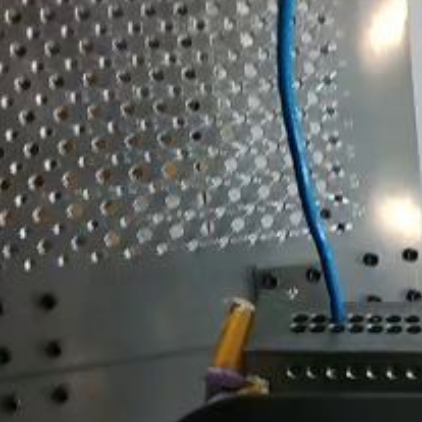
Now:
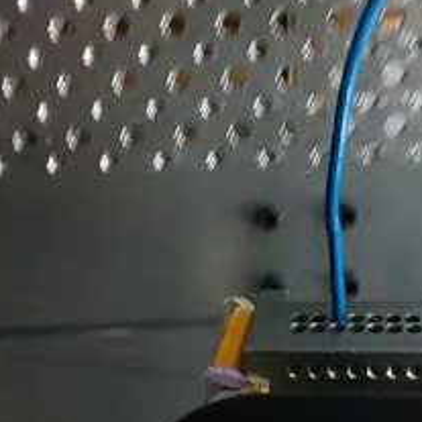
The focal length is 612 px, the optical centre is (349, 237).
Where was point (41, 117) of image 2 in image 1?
out of view
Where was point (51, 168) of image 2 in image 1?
out of view
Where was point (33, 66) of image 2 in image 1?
out of view
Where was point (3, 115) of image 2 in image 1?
out of view
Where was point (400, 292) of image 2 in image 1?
[94, 348]
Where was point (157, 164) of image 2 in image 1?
out of view
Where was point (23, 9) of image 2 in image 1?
out of view
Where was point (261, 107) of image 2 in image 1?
out of view
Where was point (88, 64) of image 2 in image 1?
out of view
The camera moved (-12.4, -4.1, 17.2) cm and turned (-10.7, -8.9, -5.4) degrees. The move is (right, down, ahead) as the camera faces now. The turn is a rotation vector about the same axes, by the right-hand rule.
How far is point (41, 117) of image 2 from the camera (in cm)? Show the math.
Match in image 1: out of view, so can't triangulate
Estimated depth ≈ 22.8 cm
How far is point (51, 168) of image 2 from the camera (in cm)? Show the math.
Match in image 1: out of view, so can't triangulate
Estimated depth ≈ 23.3 cm
